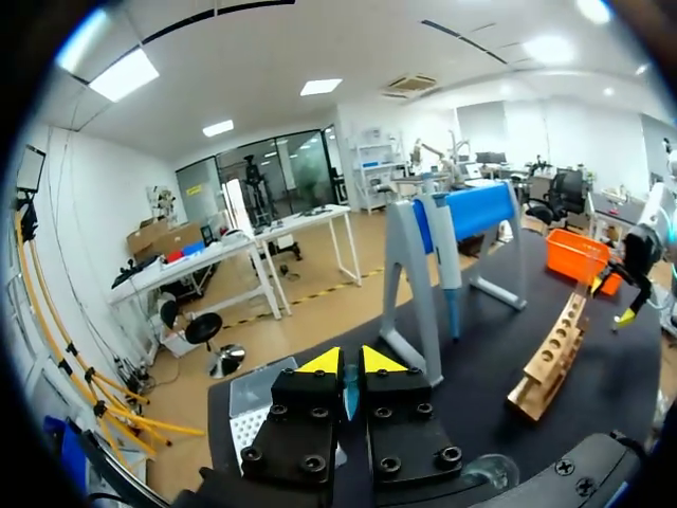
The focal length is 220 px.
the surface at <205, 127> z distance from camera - 300 centimeters
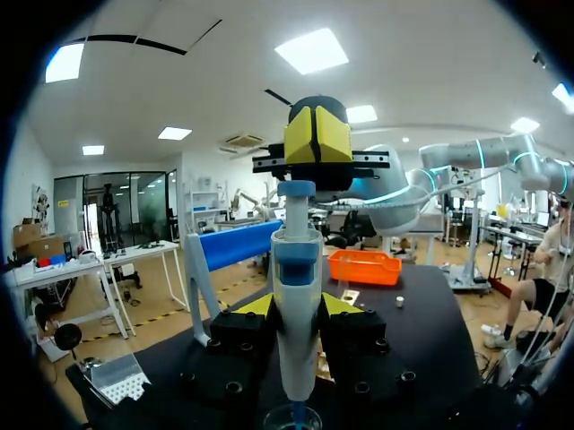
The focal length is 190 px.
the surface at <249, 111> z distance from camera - 269 centimeters
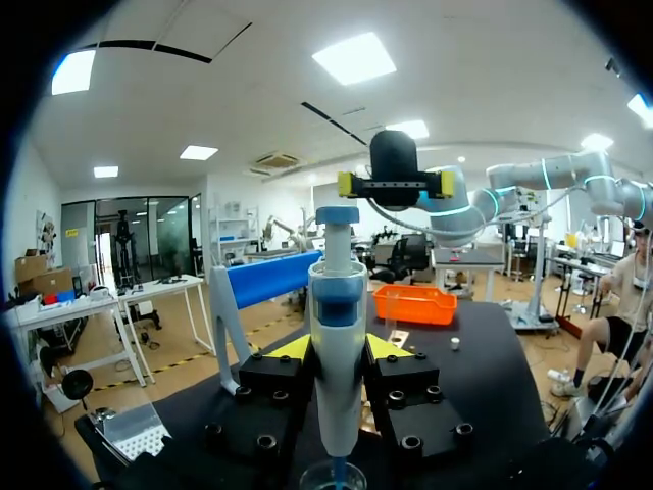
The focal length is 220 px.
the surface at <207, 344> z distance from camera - 184 centimeters
